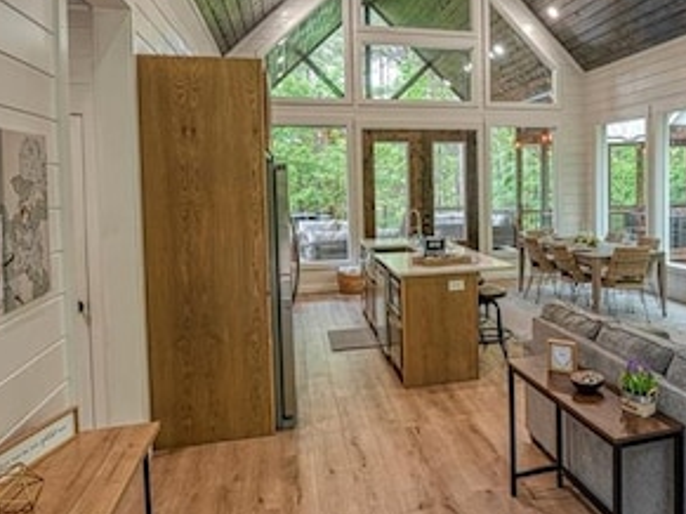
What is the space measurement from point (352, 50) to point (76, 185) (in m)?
5.59

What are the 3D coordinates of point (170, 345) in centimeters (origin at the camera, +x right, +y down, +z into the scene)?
(-90, 47, 399)

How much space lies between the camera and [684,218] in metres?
6.99

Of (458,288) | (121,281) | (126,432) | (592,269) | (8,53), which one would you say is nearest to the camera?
(8,53)

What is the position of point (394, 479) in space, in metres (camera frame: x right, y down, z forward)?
(0.29, 1.12, 3.39)

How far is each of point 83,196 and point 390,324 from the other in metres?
2.66

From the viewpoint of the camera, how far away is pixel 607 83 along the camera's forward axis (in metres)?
8.14

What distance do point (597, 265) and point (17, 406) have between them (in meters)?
5.24

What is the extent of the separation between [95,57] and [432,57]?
5.88 meters

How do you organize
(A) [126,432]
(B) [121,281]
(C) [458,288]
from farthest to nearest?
(C) [458,288] > (B) [121,281] > (A) [126,432]

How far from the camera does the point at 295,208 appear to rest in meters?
8.90

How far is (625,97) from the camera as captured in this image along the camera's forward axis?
7.67m

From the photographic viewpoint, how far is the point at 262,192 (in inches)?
153

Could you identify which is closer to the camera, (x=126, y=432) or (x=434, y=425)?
(x=126, y=432)

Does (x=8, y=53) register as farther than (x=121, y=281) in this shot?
No

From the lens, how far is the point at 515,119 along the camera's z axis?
343 inches

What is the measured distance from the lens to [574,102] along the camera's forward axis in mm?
8767

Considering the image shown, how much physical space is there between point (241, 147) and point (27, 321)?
184 centimetres

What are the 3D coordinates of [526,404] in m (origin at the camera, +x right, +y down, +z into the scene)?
(1.09, 0.87, 3.73)

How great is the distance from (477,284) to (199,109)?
2291mm

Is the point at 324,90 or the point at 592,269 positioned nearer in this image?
the point at 592,269

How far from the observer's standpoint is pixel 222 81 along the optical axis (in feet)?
12.5

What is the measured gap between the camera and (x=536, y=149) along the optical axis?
29.2 ft
